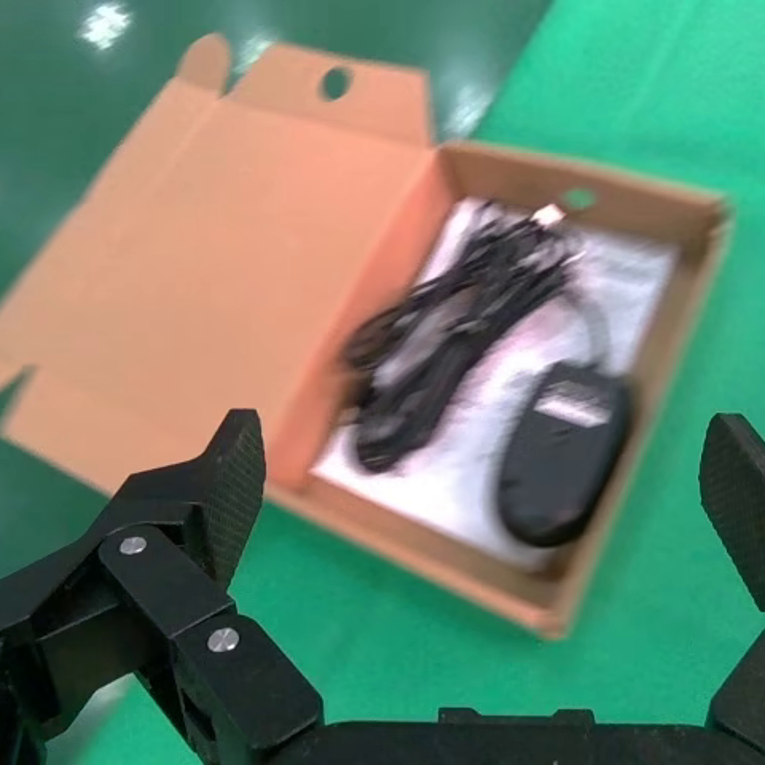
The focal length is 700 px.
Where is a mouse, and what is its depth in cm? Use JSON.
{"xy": [571, 429], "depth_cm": 34.8}
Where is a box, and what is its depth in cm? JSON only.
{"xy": [247, 231], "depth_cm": 47.9}
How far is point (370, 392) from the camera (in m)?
0.414
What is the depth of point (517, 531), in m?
0.340
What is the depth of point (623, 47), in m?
0.467
